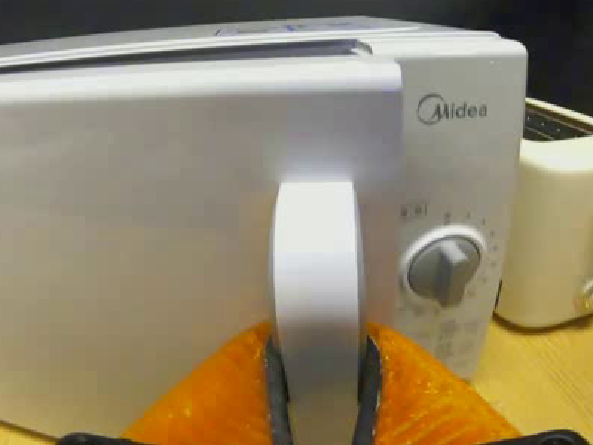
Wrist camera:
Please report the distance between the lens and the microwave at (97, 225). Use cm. The camera is 13.3 cm from the microwave at (97, 225).
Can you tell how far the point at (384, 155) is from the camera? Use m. 0.119 m from the camera.
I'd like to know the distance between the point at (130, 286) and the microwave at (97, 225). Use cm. About 2.5 cm.
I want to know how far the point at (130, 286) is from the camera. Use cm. Depth: 14.4 cm.
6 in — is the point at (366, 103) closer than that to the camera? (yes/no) Yes
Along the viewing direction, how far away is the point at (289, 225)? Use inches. 4.5 in, roughly.
